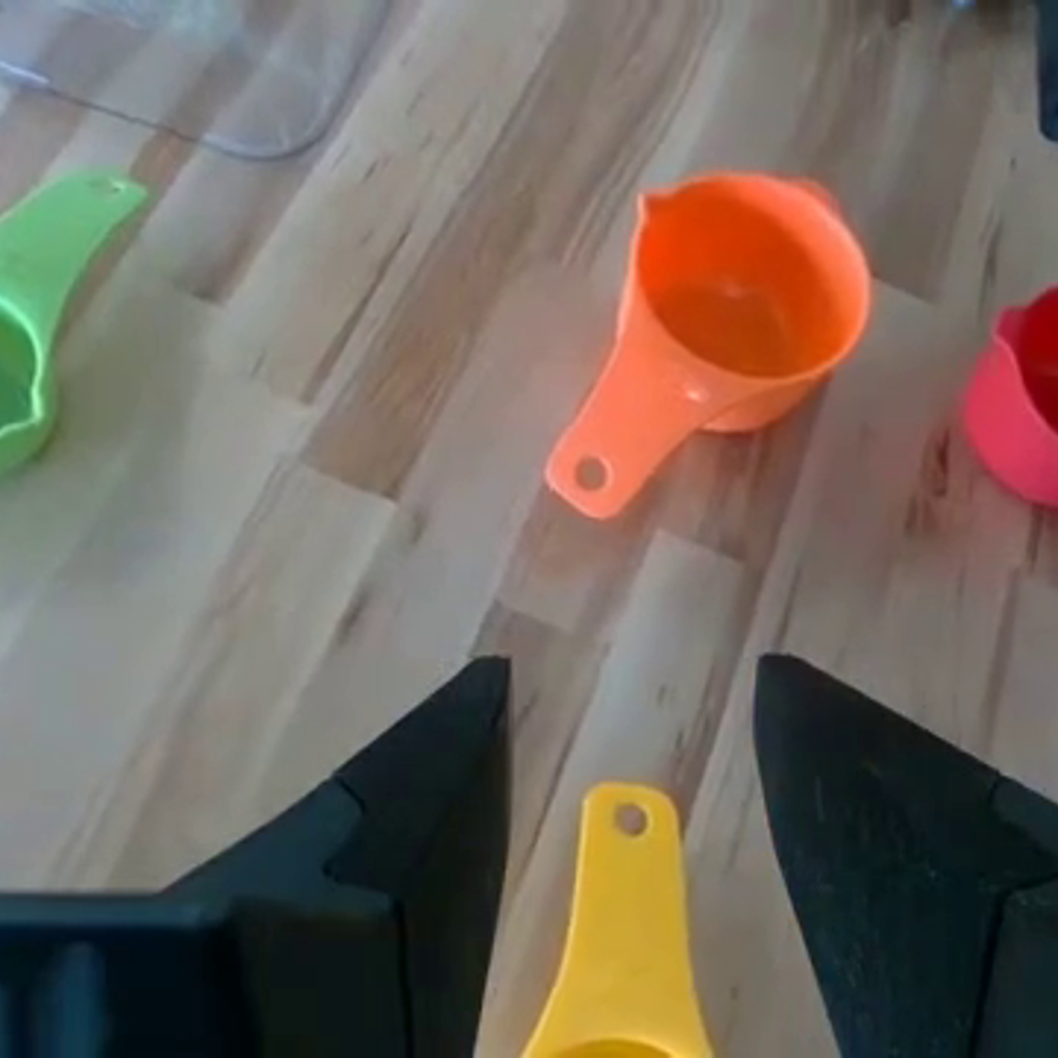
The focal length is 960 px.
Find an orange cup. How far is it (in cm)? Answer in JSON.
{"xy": [745, 307], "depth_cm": 38.2}
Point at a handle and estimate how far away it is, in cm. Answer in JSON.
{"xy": [621, 1000], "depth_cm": 25.5}
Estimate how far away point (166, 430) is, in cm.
33.2
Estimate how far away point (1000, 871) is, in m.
0.061
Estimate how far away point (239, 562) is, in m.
0.321
